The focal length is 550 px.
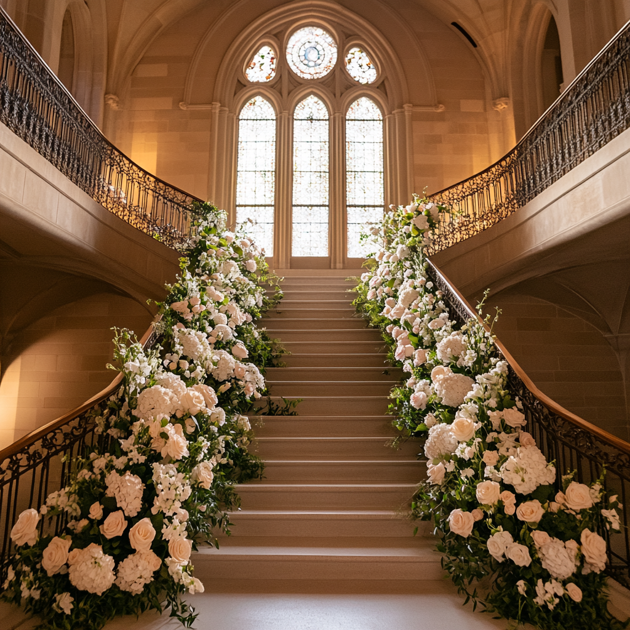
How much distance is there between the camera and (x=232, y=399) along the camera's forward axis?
455cm

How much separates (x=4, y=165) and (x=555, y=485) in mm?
4842

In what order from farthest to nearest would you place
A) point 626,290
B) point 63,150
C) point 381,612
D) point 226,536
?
1. point 626,290
2. point 63,150
3. point 226,536
4. point 381,612

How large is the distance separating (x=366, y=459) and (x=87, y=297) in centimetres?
612

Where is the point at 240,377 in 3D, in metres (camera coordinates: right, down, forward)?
(-0.61, 0.51, 4.47)

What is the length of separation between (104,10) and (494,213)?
8.16m

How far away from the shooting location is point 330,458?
4.35 meters

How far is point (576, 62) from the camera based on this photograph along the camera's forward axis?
305 inches

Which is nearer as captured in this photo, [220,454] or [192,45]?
[220,454]

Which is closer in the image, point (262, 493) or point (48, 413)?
point (262, 493)

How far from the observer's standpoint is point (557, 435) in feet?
10.3

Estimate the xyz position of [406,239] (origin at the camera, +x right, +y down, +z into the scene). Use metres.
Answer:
(1.04, -0.86, 6.20)

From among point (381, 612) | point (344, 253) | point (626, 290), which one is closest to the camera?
point (381, 612)

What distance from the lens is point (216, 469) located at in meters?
3.66

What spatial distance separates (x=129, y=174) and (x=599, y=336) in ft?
24.7

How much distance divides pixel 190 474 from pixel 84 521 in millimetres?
592

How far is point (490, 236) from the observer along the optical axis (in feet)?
24.2

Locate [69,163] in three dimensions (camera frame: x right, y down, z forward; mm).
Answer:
(-2737, -1686, 6113)

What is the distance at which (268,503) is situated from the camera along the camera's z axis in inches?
151

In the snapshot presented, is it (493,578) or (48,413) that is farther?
(48,413)

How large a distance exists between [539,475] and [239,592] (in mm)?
1789

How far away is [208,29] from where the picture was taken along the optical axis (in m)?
11.4

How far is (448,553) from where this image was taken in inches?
123
